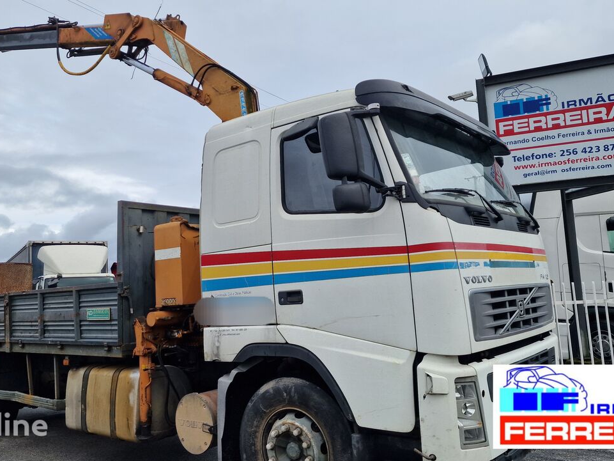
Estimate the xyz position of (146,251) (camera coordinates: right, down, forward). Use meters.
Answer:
(-1.50, 0.20, 5.24)

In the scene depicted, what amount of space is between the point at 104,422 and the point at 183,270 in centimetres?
168

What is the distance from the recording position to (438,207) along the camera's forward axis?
3.49 metres

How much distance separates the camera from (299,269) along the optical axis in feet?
12.8

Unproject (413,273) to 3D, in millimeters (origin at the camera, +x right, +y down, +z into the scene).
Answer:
(644, 262, 3437)

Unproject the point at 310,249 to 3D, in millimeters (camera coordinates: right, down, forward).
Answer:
(25, 131, 3866)

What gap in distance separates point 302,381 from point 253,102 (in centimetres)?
471

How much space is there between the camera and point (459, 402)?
10.8 feet

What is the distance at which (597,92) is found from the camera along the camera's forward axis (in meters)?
8.84

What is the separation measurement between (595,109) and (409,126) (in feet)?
20.7

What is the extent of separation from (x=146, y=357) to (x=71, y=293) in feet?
4.04

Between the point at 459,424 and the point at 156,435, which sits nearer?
the point at 459,424

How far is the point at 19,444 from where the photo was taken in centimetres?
670

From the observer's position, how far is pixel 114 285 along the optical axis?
5.03m

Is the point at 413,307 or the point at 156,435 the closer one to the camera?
the point at 413,307

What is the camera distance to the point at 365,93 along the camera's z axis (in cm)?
381

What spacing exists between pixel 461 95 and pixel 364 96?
26.2 feet

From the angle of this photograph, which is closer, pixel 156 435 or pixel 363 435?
pixel 363 435

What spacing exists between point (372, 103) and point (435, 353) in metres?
1.65

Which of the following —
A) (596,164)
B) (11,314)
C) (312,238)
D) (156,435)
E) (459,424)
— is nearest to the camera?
(459,424)

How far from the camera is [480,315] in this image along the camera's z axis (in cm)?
340

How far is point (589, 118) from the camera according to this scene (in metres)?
8.86

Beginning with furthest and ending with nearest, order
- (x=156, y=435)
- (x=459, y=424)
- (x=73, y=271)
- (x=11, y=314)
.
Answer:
(x=73, y=271), (x=11, y=314), (x=156, y=435), (x=459, y=424)
